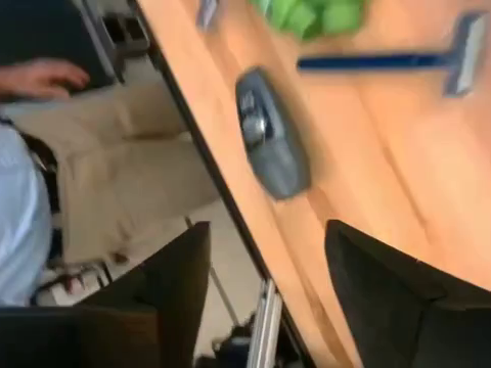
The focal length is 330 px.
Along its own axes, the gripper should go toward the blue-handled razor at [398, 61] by 3.2 inches right and 2.1 inches up.
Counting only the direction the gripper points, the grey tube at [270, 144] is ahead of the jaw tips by 6.0 inches.
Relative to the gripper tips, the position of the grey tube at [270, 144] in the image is higher.
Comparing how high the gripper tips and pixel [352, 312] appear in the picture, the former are higher.
